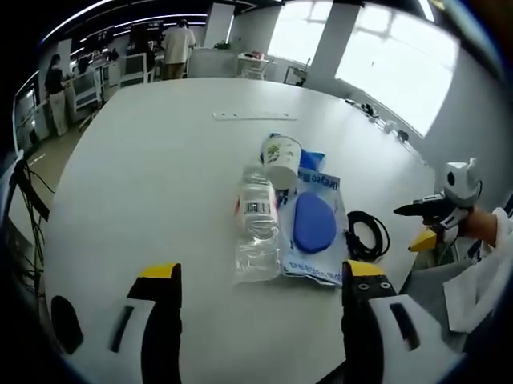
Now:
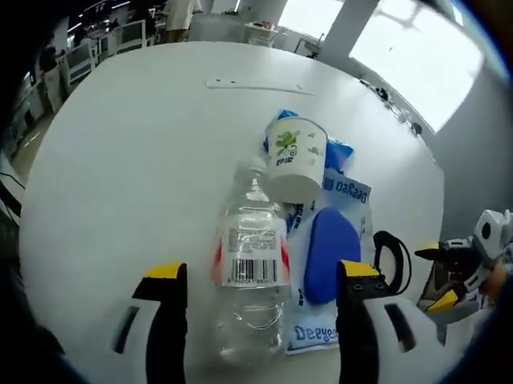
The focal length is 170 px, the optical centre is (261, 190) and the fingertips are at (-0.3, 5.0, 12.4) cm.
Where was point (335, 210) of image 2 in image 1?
[313, 194]
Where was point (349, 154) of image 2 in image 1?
[322, 158]
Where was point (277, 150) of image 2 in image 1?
[268, 155]
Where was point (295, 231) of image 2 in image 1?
[284, 206]
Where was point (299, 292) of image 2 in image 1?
[290, 242]
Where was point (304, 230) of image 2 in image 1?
[291, 206]
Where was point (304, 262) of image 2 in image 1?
[292, 224]
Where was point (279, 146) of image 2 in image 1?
[269, 153]
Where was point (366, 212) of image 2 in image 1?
[338, 195]
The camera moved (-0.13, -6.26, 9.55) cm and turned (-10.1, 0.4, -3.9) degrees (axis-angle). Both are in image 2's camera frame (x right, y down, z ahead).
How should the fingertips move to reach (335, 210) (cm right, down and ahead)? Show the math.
Same point in image 1: (313, 194)
Lens distortion: small
Corrected for the turn = (313, 194) rotated by (10.1, -0.4, 3.9) degrees = (313, 167)
Disparity in y = 167 − 210 = -43 px
Pixels from centre = 167 − 190 = -23 px
Depth = (focal length × move down − pixels from centre × move ahead) / disparity = (170 × (-6.26) − (-23) × 9.55) / (-43) = (-1064.2 − (-219.65)) / (-43) = -844.55 / (-43) = 19.6 cm
Right of the camera ≈ 9.1 cm
Down from the camera ≈ 2.5 cm
From the fingertips = (right, down, depth) − fingertips = (9.1, 2.5, 19.6) − (-0.3, 5.0, 12.4) = (9.4, -2.5, 7.2) cm
Between the fingers? no
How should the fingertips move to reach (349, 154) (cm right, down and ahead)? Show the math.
Same point in image 1: (322, 158)
Lens distortion: too large to triangulate
Depth by eye ≈ 23.7 cm
Right of the camera ≈ 13.9 cm
Down from the camera ≈ -5.7 cm
From the fingertips = (right, down, depth) − fingertips = (13.9, -5.7, 23.7) − (-0.3, 5.0, 12.4) = (14.2, -10.7, 11.3) cm
Between the fingers? no
